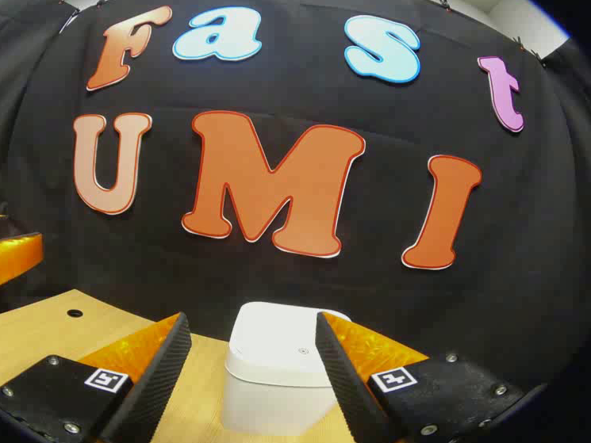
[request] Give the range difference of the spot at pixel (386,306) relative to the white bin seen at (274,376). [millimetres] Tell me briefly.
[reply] Roughly 308 millimeters farther from the camera.
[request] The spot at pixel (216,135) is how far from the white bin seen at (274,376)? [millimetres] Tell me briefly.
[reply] roughly 488 millimeters
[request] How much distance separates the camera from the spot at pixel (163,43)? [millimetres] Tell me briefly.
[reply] Somewhere near 430 millimeters.
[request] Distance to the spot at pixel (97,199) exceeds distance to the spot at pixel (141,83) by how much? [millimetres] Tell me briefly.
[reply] 76 millimeters behind.
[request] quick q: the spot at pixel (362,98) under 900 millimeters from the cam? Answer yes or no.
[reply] Yes
